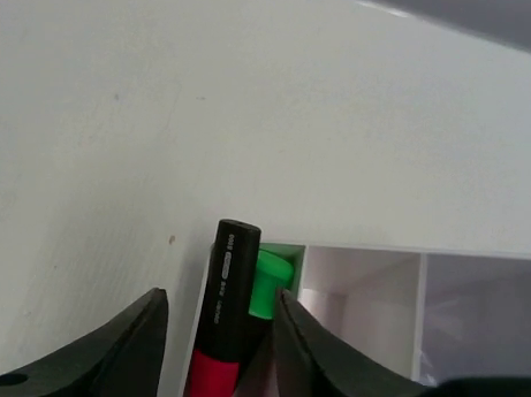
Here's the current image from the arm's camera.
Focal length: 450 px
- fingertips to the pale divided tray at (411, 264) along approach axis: 4.9 centimetres
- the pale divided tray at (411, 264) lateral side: right
